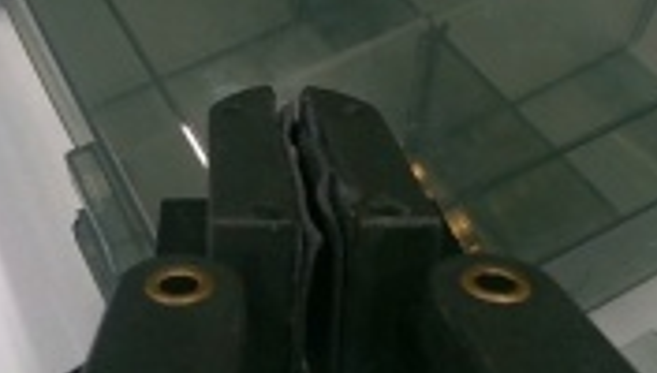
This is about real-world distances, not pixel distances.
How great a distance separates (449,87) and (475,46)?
1.8 centimetres

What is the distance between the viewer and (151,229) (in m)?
0.105

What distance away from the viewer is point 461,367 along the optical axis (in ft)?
0.220

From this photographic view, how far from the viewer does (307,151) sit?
0.098 metres

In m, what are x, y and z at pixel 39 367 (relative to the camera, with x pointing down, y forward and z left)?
(0.035, 0.156, 0.057)

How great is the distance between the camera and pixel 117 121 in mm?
122

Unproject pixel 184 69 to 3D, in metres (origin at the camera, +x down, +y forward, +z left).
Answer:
(-0.029, 0.194, 0.035)

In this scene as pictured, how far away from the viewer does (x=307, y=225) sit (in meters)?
0.082

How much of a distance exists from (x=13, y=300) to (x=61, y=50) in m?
0.055

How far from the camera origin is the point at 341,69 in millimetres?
144

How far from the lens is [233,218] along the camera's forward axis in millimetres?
78

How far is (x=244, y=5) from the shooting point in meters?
0.189

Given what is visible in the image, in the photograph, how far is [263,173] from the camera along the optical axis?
3.44 inches

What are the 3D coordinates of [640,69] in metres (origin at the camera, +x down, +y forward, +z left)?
(-0.027, 0.195, -0.070)
